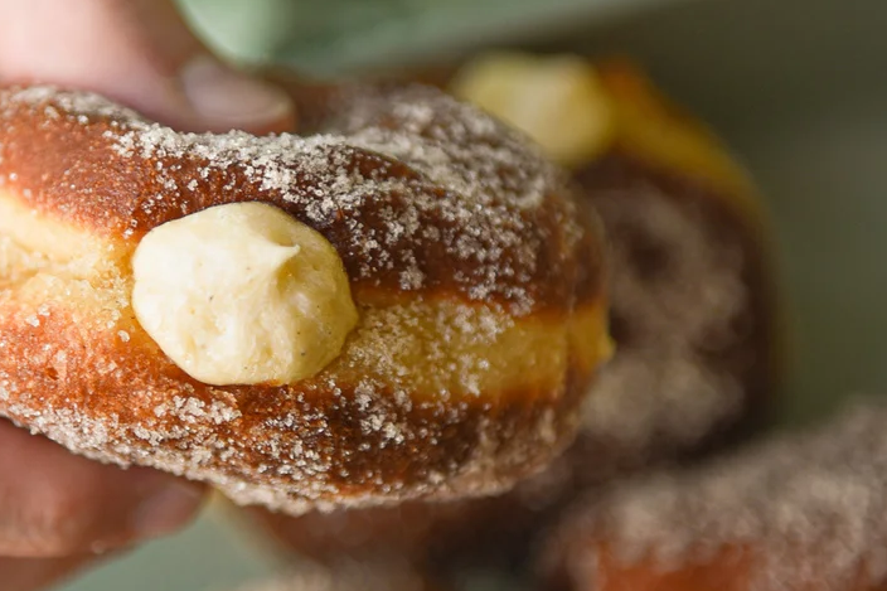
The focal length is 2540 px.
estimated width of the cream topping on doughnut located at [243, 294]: 26 mm
